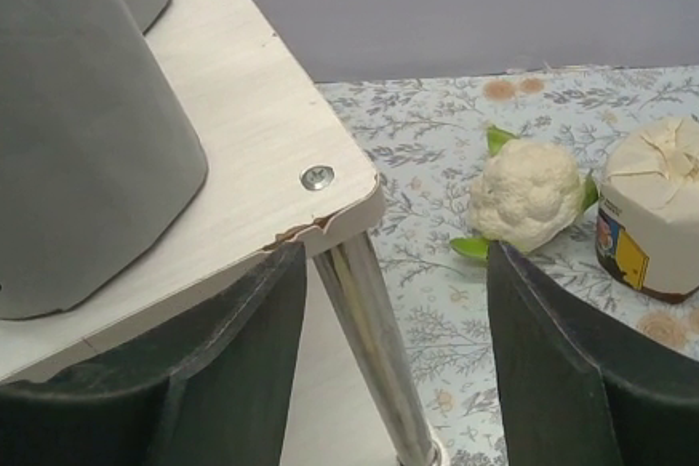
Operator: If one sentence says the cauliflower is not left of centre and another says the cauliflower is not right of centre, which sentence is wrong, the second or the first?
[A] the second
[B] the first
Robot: A
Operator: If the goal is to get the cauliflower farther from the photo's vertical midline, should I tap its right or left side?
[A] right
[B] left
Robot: B
